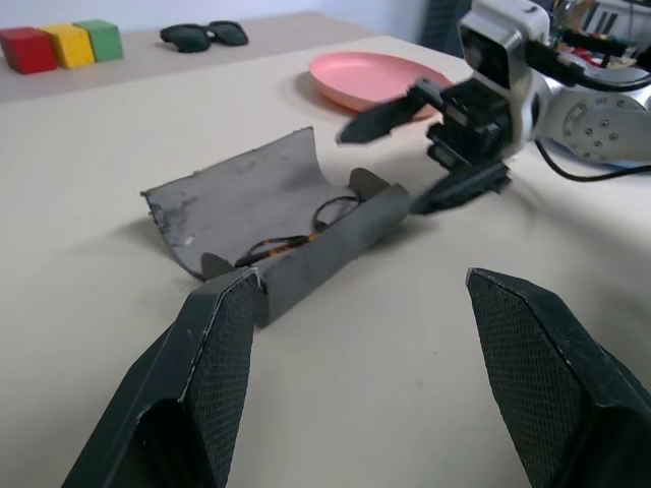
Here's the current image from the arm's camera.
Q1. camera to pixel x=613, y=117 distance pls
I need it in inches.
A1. 11.6 inches

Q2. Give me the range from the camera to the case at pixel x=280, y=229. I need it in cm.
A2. 28.8 centimeters

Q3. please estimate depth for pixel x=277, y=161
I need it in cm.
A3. 32.8 centimeters

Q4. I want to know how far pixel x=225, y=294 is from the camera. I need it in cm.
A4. 8.0 centimeters

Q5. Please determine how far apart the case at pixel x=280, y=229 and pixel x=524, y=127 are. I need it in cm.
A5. 19.0 centimeters

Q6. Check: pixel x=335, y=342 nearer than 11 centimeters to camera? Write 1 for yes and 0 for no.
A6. 0

